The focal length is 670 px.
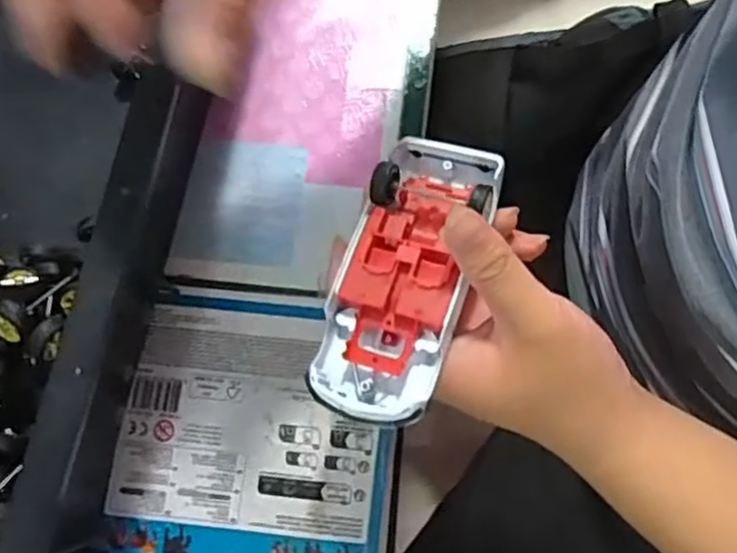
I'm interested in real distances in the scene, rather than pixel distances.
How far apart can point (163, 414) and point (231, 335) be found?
0.053 m

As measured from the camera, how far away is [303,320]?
0.362m

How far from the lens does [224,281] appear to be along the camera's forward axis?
0.370m

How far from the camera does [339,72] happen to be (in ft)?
1.270

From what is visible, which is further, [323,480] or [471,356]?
[323,480]

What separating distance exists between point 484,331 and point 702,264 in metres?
0.115

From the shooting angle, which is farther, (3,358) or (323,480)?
(323,480)

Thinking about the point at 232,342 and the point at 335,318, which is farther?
the point at 232,342

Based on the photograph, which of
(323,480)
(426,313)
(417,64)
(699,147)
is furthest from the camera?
(417,64)

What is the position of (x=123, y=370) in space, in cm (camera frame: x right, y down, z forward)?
(-12.3, 4.7, 34.7)

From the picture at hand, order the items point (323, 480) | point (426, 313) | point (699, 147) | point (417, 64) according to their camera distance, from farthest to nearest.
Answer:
point (417, 64) > point (323, 480) > point (699, 147) > point (426, 313)

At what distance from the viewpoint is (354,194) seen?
1.233 feet

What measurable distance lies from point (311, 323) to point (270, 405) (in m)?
0.047

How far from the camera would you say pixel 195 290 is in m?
0.369

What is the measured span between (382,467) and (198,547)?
99mm

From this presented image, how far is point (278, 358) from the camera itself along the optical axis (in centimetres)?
35.8

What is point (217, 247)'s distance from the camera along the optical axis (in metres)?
0.373

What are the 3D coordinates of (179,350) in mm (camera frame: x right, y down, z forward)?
(-100, 39, 363)

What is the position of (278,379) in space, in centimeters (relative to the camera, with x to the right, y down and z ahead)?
(-4.7, 5.4, 35.6)

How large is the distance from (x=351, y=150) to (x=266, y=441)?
6.49 inches

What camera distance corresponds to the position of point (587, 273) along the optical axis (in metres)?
0.423

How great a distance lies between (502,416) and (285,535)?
0.425ft

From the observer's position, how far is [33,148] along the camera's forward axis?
0.390m
